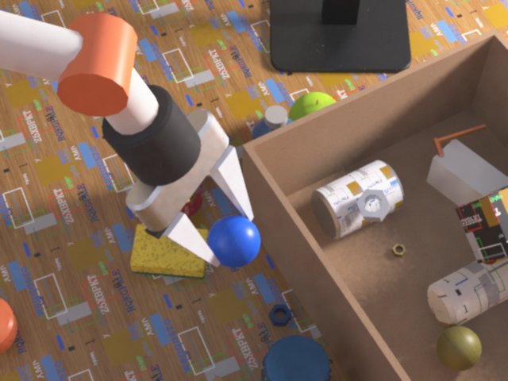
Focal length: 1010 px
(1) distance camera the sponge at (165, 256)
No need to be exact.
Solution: About 1.4 m
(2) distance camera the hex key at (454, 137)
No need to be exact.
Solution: About 1.4 m
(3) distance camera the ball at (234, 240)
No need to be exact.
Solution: About 1.1 m
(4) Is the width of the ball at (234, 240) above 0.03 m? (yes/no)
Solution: Yes
